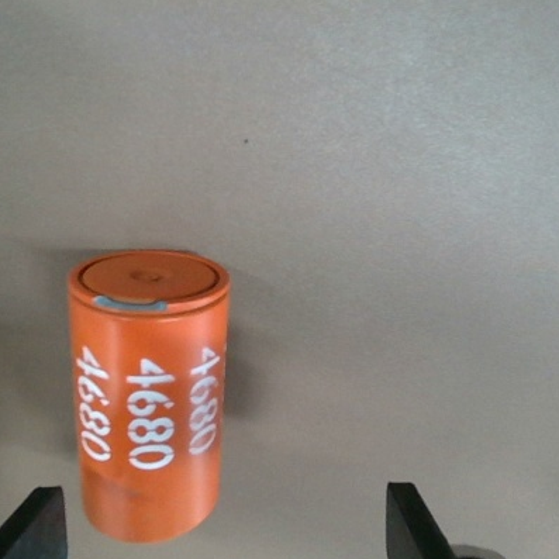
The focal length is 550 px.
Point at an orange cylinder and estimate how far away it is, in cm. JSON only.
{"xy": [148, 309], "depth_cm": 14.2}
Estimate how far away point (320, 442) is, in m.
0.217
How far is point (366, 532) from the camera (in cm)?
24.1
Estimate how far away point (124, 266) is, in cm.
16.2
